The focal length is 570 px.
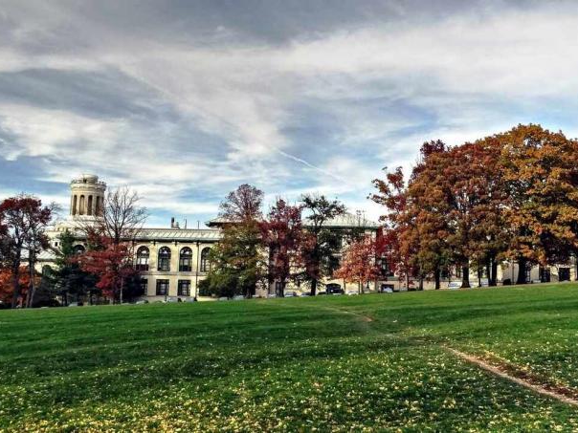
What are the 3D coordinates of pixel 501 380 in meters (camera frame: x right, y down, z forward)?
(5.96, 4.61, 15.94)

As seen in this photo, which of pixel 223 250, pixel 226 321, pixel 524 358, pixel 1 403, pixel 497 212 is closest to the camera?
pixel 1 403

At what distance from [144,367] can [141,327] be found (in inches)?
443

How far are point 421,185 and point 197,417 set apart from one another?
53.2m

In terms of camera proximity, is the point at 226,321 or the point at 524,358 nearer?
the point at 524,358

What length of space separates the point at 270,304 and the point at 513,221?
27898mm

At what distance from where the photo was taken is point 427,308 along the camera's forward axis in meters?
34.8

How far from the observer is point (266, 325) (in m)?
29.1

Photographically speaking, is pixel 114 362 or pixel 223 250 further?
pixel 223 250

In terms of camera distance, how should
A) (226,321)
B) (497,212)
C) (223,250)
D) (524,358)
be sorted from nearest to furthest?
(524,358) < (226,321) < (497,212) < (223,250)

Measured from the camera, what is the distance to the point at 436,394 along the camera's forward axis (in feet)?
47.8

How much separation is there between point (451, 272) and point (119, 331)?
153 ft

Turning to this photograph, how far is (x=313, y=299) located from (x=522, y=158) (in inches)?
1123

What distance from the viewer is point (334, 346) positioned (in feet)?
71.1

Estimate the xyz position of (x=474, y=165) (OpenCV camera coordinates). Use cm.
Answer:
(1977, -541, 6078)

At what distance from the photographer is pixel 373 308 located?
37.6 metres

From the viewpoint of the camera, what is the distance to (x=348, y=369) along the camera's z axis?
17465 millimetres

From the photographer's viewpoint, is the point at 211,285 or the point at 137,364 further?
the point at 211,285

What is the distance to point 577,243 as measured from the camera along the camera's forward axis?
56234 millimetres

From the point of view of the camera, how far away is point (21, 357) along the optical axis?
845 inches

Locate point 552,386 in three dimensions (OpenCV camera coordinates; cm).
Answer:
(715, 462, 1544)

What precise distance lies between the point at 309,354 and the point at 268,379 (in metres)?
4.05

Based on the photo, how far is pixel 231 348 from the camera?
21.9 meters
